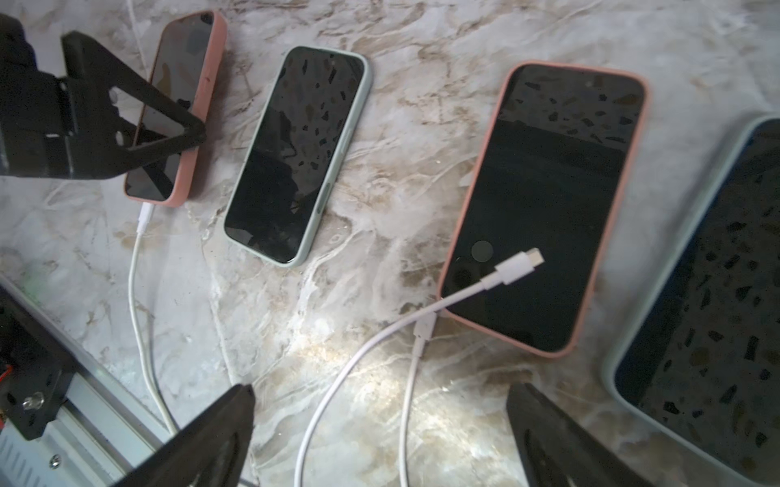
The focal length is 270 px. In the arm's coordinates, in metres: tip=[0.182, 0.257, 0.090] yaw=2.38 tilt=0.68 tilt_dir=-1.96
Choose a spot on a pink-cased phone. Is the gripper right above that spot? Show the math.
Pink-cased phone: pixel (567, 349)
Where the gripper would land: (420, 353)
Gap right in the picture ~ 0.077 m
Gap up in the picture ~ 0.008 m
Picture right, in the arm's axes = (cos(yaw), sin(yaw)) = (cos(2.38), sin(2.38)) = (-0.724, 0.690)
Picture up, in the arm's axes = (-sin(yaw), cos(yaw)) = (-0.690, -0.724)
Move = gap right * picture right + gap up * picture up = 0.077 * (-0.724, 0.690) + 0.008 * (-0.690, -0.724) = (-0.061, 0.047) m
Goal = tip + move = (0.182, 0.257) + (-0.061, 0.047) = (0.121, 0.304) m
Length of the move = sqrt((-0.061)**2 + 0.047**2) = 0.077 m
Lined up (within 0.02 m)? 0.077 >= 0.02, so no
